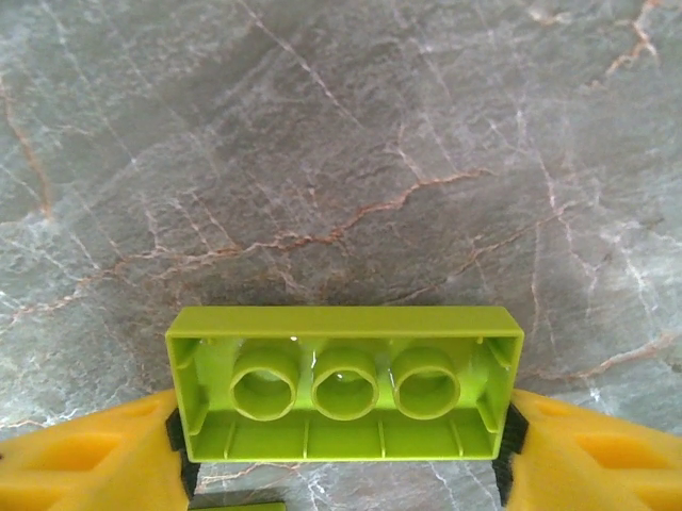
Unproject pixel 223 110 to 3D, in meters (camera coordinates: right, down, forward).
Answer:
(-0.021, -0.025, 0.072)

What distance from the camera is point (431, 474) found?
4.24 inches

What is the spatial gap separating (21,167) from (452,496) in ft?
0.409

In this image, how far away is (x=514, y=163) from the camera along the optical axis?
0.251ft

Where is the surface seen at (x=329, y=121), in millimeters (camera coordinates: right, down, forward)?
(-3, -23, 73)

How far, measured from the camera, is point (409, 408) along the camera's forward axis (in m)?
0.080

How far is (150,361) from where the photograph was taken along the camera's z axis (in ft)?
0.301

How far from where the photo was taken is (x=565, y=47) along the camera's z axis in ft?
0.227

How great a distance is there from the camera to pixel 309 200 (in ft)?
0.257

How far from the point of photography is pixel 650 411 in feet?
0.331

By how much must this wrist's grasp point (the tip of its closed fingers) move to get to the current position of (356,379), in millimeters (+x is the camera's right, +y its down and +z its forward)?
(2, -9, -9)

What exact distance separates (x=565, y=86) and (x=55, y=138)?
9.0cm

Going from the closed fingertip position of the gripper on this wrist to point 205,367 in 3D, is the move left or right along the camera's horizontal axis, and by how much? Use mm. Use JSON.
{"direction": "left", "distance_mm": 29}

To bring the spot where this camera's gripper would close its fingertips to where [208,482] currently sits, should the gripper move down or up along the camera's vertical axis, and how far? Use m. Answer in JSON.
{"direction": "down", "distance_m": 0.025}

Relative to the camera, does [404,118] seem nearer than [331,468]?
Yes

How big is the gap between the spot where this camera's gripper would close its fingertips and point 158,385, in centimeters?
4.3

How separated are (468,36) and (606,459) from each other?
0.075 meters

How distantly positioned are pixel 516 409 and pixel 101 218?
0.288 feet

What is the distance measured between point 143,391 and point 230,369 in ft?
0.088

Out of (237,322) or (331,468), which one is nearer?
(237,322)

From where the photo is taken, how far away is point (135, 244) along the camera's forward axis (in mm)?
81

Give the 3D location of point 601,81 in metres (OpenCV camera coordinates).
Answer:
(0.044, -0.030, 0.071)

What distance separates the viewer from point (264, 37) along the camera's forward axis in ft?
0.222
